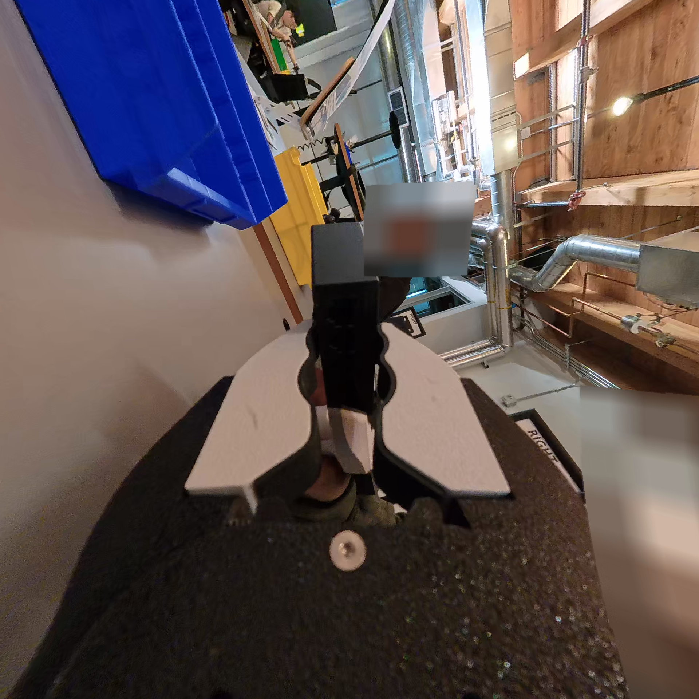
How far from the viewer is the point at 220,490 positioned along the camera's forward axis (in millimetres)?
62

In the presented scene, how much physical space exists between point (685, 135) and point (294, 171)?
3262 millimetres

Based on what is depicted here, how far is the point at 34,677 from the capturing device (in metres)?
0.04

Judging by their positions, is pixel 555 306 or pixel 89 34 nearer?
pixel 89 34

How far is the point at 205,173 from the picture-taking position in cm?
38.6

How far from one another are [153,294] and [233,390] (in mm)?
205

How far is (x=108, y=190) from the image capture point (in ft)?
0.74

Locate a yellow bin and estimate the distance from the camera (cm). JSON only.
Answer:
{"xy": [299, 226], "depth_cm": 66.3}

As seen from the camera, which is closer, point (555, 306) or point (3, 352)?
point (3, 352)

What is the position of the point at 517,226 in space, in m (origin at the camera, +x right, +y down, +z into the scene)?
(2.025, -1.474, 3.527)

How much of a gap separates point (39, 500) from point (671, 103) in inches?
149.35

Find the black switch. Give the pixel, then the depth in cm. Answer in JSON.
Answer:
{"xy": [346, 340], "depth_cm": 12.1}

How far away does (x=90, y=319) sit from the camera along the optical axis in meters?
0.18

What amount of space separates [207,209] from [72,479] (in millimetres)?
257

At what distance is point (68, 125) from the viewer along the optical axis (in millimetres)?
207

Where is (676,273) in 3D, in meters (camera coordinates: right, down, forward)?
(1.907, -0.440, 1.710)

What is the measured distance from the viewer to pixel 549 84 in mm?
3102

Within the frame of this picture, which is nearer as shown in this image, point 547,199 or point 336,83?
point 336,83

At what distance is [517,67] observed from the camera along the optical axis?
302.4cm
